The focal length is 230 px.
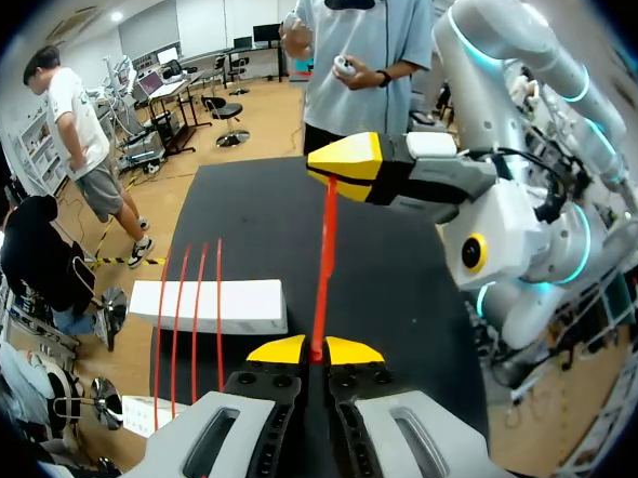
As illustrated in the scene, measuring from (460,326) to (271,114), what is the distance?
9.781ft

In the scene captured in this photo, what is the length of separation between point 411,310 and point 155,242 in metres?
1.734

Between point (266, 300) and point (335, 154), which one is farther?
point (266, 300)

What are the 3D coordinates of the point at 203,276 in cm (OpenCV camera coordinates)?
(-25.1, 8.1, 45.1)

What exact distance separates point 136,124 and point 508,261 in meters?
3.041

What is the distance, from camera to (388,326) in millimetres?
410

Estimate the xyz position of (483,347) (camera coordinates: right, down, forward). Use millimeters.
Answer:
(863, 569, 869)

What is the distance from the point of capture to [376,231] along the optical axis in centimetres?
54.3

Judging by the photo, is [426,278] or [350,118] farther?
[350,118]

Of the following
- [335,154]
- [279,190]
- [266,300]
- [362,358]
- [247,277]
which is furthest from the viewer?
[279,190]

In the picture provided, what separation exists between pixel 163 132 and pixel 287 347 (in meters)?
2.835

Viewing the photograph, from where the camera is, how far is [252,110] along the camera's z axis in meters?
2.674

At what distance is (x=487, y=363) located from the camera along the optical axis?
77.9 cm

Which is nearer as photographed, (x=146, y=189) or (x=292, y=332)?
(x=292, y=332)

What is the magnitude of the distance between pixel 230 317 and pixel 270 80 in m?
4.625

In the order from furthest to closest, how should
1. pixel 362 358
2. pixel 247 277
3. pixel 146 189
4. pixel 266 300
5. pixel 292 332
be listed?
pixel 146 189, pixel 247 277, pixel 292 332, pixel 266 300, pixel 362 358

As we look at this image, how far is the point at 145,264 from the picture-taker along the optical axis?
50.94 inches

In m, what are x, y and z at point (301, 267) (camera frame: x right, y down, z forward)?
(-0.037, 0.060, 0.479)

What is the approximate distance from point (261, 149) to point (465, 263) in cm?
224.5

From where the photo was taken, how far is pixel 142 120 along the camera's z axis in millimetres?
2731

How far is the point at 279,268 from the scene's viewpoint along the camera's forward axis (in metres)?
0.474

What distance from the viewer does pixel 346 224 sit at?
551mm

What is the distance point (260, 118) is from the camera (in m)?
2.523
